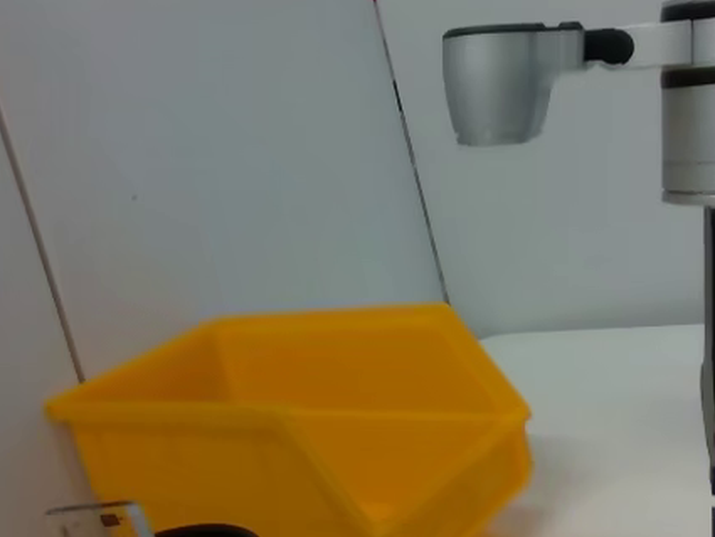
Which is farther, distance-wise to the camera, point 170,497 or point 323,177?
point 323,177

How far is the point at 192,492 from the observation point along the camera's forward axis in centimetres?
51.4

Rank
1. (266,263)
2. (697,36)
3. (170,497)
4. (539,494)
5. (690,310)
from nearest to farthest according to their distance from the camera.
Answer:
(697,36) → (170,497) → (539,494) → (266,263) → (690,310)

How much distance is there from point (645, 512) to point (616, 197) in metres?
0.341

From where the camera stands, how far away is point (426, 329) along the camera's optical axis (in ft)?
1.812

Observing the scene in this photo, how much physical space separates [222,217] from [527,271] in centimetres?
30.0

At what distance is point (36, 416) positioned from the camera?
55.9cm

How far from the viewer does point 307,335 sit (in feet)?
1.992

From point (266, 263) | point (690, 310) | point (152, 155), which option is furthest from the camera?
point (690, 310)

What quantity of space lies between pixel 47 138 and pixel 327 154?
0.875 feet

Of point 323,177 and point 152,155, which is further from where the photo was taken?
point 323,177

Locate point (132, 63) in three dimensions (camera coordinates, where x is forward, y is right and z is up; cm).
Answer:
(64.0, -14.2, 13.0)

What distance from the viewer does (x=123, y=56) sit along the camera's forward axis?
2.085 feet

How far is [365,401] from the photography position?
0.595 m

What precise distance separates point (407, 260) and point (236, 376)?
0.886ft

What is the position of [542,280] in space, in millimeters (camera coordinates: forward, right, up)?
(875, 155, -10)

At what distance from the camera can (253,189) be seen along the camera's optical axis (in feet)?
2.376

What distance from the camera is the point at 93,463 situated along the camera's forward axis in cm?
56.3

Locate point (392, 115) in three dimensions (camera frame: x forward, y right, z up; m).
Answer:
(0.880, 0.030, 0.131)

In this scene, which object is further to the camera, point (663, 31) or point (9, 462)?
point (9, 462)

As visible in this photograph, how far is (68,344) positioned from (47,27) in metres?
0.184

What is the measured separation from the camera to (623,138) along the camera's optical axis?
804 millimetres

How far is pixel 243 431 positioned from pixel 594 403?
1.021ft
